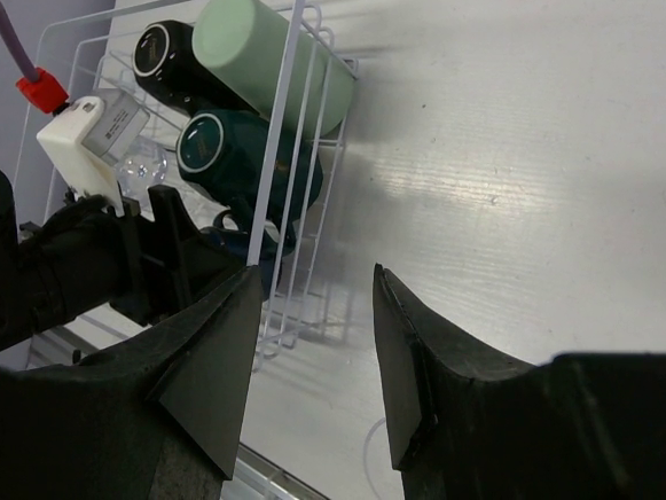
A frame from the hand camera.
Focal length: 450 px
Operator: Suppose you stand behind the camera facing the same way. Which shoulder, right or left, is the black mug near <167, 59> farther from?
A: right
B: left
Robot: A
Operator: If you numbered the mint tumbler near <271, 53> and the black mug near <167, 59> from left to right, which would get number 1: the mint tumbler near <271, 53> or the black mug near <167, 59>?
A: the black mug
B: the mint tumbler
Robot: A
